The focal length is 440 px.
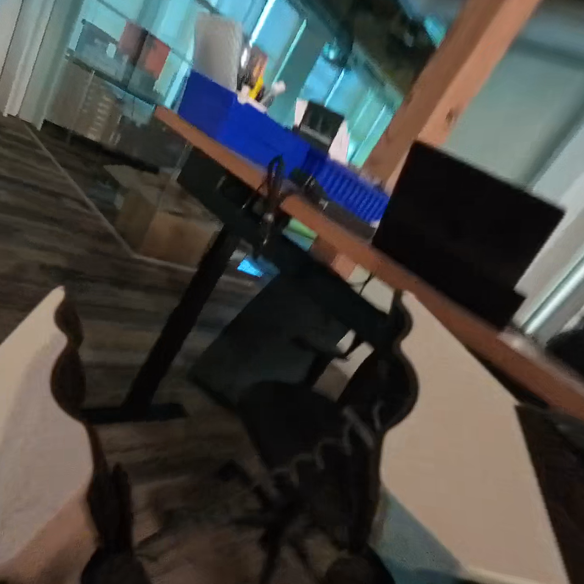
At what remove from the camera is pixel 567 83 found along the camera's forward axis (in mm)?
2986

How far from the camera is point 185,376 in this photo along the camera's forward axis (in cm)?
211.6

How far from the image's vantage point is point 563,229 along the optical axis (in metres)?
3.19

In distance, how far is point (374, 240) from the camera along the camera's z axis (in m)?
0.80

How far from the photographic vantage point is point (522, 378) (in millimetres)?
582

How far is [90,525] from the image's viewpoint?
6.2cm

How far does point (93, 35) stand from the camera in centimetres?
474.6

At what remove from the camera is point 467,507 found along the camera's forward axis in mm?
69

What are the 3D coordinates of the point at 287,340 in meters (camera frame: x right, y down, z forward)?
(-0.043, 0.245, 2.070)

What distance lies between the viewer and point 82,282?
2.35 meters
